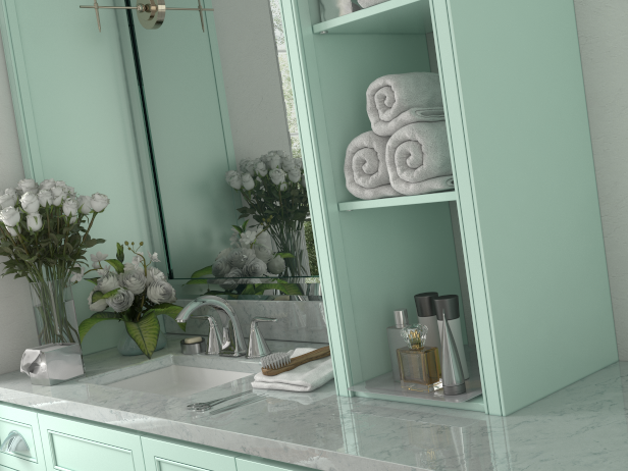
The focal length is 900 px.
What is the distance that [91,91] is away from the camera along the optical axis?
3361 millimetres

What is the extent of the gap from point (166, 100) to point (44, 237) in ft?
2.11

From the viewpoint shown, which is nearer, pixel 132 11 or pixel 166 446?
pixel 166 446

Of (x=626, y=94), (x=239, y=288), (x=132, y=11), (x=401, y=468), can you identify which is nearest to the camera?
(x=401, y=468)

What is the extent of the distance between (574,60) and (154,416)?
51.3 inches

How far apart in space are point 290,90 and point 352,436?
1295 mm

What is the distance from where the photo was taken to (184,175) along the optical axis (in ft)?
10.8

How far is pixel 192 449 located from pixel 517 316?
0.83 meters

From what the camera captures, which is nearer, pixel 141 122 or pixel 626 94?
pixel 626 94

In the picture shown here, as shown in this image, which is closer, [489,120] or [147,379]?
[489,120]

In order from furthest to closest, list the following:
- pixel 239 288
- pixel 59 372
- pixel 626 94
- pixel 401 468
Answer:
pixel 239 288 > pixel 59 372 > pixel 626 94 > pixel 401 468

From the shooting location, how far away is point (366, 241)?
7.12ft

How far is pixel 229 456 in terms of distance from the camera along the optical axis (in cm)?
202

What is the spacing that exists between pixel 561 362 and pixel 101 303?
1.75m

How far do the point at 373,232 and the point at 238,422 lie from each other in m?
0.55

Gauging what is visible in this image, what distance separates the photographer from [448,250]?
7.75 feet

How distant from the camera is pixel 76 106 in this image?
3.32 m

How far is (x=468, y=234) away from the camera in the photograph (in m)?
1.77

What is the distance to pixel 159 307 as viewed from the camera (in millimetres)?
3147

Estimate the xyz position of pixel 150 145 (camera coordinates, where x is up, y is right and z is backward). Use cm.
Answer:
(34, -61, -342)

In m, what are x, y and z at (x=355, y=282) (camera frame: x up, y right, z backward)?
(-0.11, 0.10, -2.14)

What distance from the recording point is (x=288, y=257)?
291 cm

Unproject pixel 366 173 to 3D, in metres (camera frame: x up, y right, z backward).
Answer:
(0.14, 0.12, -2.03)
